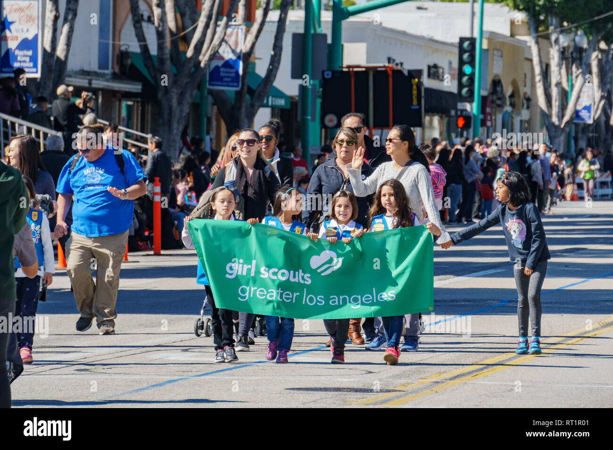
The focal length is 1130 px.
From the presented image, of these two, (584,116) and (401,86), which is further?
(584,116)

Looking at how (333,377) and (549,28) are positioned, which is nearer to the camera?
(333,377)

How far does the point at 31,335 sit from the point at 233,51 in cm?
1676

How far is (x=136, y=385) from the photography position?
26.0 feet

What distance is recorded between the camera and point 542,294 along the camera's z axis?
1339 centimetres

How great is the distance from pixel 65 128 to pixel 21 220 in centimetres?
1281

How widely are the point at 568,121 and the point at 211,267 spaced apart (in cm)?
3900

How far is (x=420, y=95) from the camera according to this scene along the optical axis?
22578mm

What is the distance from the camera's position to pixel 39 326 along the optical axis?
10.8 m

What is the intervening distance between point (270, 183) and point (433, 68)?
128 feet

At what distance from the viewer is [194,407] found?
23.3 feet

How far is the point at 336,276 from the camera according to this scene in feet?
29.6

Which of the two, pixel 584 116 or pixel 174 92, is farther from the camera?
pixel 584 116

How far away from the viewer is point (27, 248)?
6.92 meters

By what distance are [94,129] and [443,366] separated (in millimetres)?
3915

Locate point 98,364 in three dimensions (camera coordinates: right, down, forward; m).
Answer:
(-1.63, 1.09, 8.84)

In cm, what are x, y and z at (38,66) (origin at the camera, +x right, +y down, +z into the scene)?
(-444, -264, 1864)

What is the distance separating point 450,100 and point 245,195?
121ft

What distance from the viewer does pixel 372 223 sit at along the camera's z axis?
30.3ft

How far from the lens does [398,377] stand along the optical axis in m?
8.30

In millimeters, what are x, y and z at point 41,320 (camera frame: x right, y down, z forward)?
(-2624, 951, 11156)
